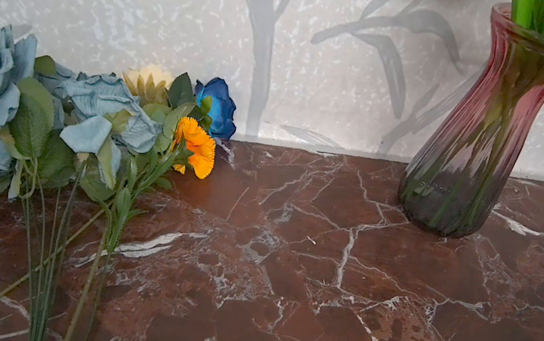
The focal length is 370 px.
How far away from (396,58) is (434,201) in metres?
0.191

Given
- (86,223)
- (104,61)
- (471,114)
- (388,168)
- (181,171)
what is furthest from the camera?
(388,168)

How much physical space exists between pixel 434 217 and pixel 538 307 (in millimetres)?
131

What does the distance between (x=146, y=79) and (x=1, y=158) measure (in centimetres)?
18.4

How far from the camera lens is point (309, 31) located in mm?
473

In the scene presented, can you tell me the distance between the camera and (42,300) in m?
0.288

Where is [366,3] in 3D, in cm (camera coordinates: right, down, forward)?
(11.3, -18.5, 45.9)

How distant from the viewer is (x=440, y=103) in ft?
1.774

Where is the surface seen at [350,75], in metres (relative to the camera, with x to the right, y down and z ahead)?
(0.105, -0.118, 0.509)

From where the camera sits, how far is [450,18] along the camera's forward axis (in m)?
0.475

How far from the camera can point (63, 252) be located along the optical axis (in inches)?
12.68

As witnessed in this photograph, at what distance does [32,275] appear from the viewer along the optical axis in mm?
302

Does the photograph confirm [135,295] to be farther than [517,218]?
No

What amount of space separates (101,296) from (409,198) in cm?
34.4

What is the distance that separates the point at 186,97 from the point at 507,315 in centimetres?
42.2

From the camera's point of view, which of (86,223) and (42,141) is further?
(86,223)

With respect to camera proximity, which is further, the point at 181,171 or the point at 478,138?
the point at 181,171

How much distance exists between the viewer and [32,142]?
1.021 ft

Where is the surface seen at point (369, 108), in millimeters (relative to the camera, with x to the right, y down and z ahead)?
(139, -81, 539)

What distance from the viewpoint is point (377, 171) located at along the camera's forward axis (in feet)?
1.685

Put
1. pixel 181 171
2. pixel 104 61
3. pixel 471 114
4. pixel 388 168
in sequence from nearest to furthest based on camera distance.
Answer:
pixel 471 114
pixel 181 171
pixel 104 61
pixel 388 168

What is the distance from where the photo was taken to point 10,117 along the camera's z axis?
0.282 metres

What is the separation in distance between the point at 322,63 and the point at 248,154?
15.0 centimetres
